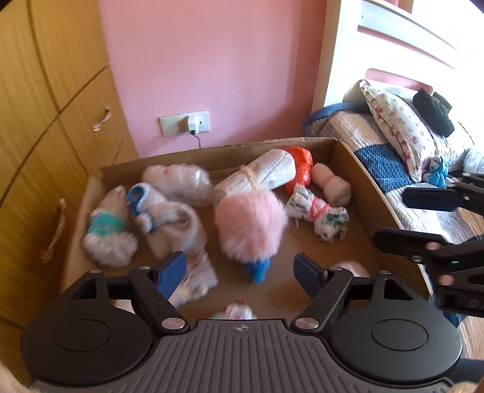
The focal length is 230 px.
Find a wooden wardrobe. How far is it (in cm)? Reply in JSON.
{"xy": [63, 121], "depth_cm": 29.7}
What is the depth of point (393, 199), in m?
0.434
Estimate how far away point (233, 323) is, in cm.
6.0
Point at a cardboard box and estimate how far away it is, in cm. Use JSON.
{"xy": [279, 298], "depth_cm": 18.9}
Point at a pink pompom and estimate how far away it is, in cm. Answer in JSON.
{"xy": [251, 221], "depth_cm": 17.7}
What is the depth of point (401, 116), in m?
0.511
